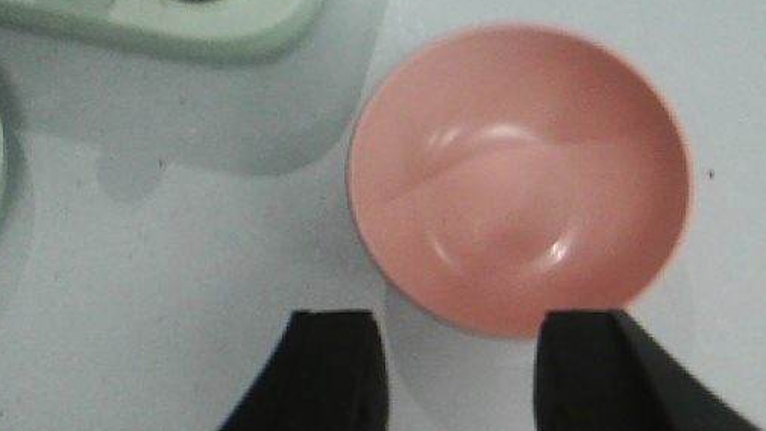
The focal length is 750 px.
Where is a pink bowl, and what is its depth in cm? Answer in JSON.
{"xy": [519, 172], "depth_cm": 33.8}
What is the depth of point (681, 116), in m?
0.364
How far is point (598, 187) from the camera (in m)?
0.335
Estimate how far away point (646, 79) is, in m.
0.309
